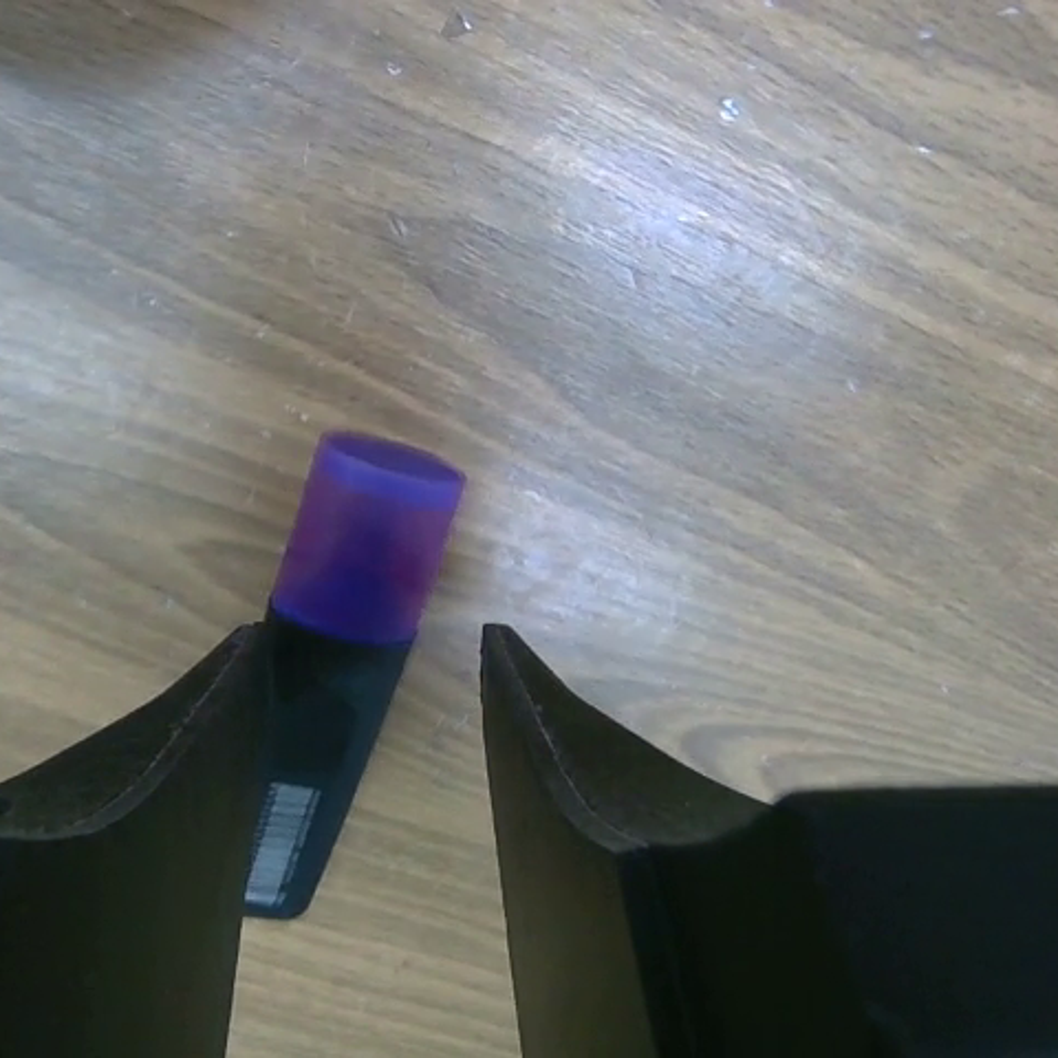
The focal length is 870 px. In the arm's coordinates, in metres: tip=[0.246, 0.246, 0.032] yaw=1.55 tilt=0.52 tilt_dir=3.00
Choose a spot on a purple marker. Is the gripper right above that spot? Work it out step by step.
Purple marker: pixel (382, 501)
Going straight down, the gripper lands at: (373, 641)
Gap right in the picture ≈ 0.002 m
Gap up in the picture ≈ 0.026 m
Picture right, in the arm's axes = (cos(yaw), sin(yaw)) = (cos(1.55), sin(1.55)) = (0.021, 1.000)
Picture up, in the arm's axes = (-sin(yaw), cos(yaw)) = (-1.000, 0.021)
Move = gap right * picture right + gap up * picture up = 0.002 * (0.021, 1.000) + 0.026 * (-1.000, 0.021) = (-0.026, 0.003) m
Goal = tip + move = (0.246, 0.246) + (-0.026, 0.003) = (0.220, 0.249) m
Distance to move = sqrt((-0.026)^2 + 0.003^2) = 0.026 m
Lined up (within 0.02 m)? 0.026 >= 0.02, so no
